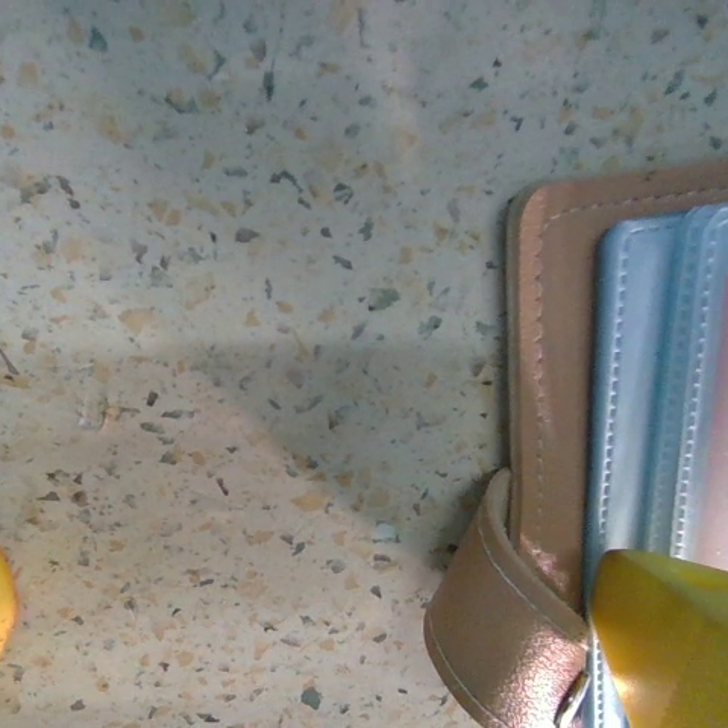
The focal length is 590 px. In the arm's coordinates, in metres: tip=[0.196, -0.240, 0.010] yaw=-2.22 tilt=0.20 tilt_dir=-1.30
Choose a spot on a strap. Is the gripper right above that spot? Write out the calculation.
Strap: pixel (507, 643)
Spot straight below the gripper: (295, 568)
Gap right in the picture ≈ 0.028 m
Gap up in the picture ≈ -0.002 m
Picture right, in the arm's axes = (cos(yaw), sin(yaw)) = (cos(-2.22), sin(-2.22)) = (-0.605, -0.797)
Picture up, in the arm's axes = (-sin(yaw), cos(yaw)) = (0.797, -0.605)
Move = gap right * picture right + gap up * picture up = 0.028 * (-0.605, -0.797) + (-0.002) * (0.797, -0.605) = (-0.019, -0.021) m
Goal = tip + move = (0.196, -0.240) + (-0.019, -0.021) = (0.177, -0.261) m
Distance to move = sqrt((-0.019)^2 + (-0.021)^2) = 0.028 m
Lined up (within 0.02 m)? 0.028 >= 0.02, so no
